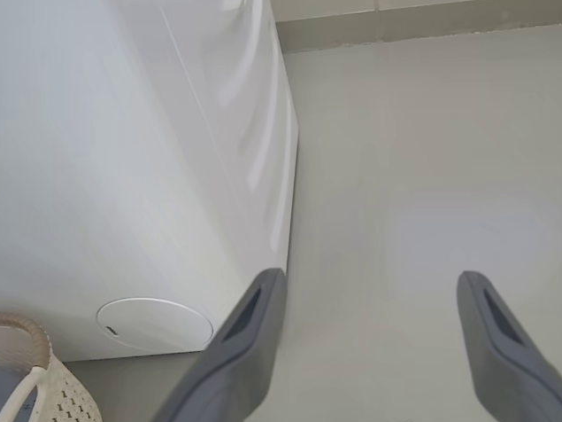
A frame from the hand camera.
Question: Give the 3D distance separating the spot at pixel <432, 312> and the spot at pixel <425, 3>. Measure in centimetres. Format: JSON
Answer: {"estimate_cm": 68.2}

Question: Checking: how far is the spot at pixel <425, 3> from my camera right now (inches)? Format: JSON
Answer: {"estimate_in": 33.8}

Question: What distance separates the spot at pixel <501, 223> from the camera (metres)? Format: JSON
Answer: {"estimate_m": 0.514}

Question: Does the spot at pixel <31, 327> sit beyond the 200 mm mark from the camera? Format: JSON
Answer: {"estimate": true}

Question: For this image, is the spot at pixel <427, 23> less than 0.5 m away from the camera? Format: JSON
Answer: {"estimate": false}

